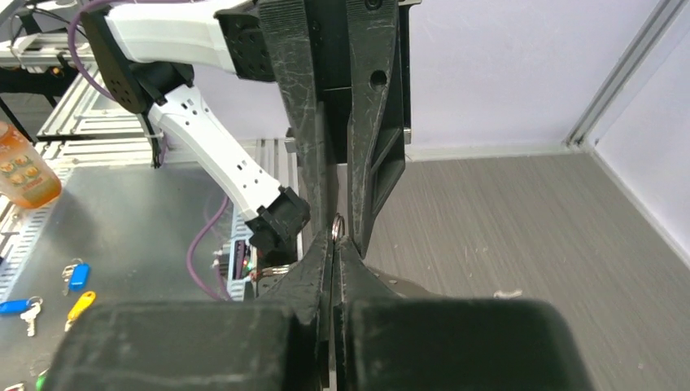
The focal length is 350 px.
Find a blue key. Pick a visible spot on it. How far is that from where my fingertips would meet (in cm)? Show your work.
Where the fingertips would meet: at (333, 242), depth ≈ 14.9 cm
Blue key: at (80, 274), depth ≈ 56.5 cm
Ahead = object depth − fingertip depth = 56.5 − 14.9 = 41.6 cm
Right of the fingertips ≈ -42.0 cm
Down from the fingertips ≈ 10.4 cm
Distance = √(ahead² + right² + down²) = √(41.6² + (-42.0)² + 10.4²) = 60.0 cm
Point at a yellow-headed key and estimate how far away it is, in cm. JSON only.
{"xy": [89, 293], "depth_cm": 54.8}
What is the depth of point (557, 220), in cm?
70.1
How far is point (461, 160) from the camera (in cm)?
80.4
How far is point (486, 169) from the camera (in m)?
0.786
